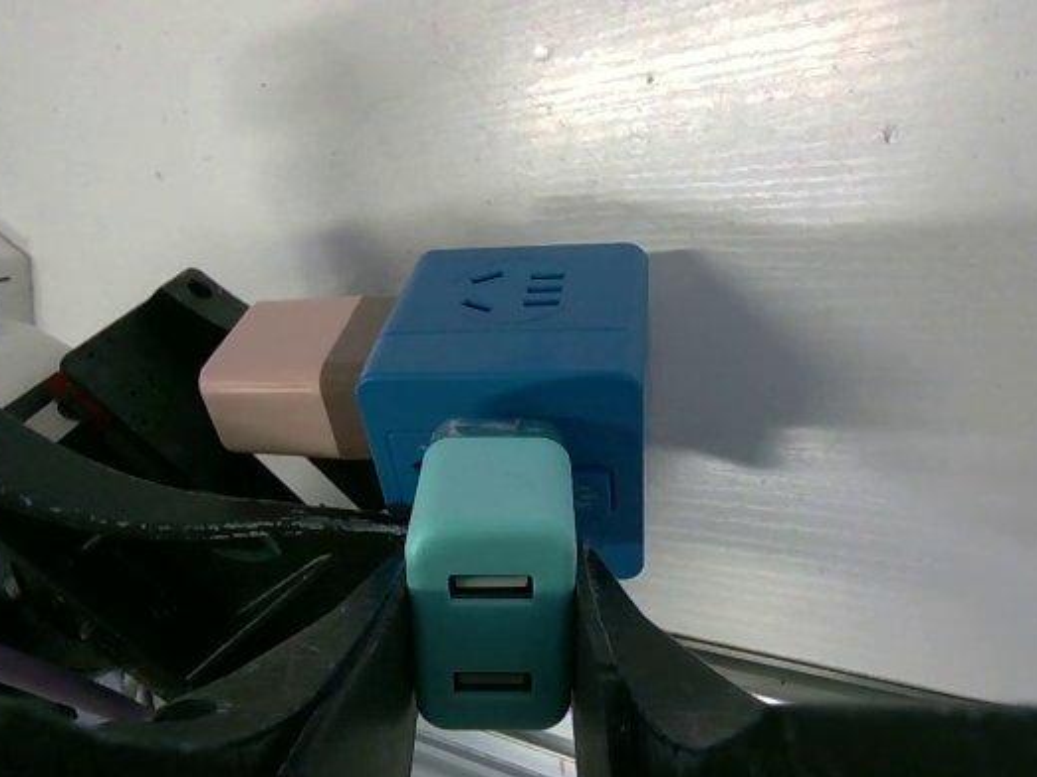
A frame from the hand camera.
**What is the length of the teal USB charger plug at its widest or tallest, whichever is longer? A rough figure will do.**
6 cm

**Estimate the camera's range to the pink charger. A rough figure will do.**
18 cm

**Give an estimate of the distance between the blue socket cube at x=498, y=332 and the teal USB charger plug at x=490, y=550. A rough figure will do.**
6 cm

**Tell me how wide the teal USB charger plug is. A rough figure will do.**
3 cm

